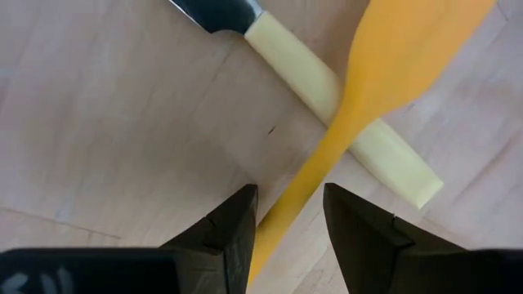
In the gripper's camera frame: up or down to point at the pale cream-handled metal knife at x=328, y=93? up
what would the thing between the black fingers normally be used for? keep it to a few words stirring, scooping or turning food
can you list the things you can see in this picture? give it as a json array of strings ["orange-yellow plastic utensil", "utensil with a pale cream handle and dark end", "black gripper fingers", "wooden surface"]
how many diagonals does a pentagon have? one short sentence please a pentagon has five diagonals.
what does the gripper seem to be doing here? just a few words grasping or positioning around a utensil
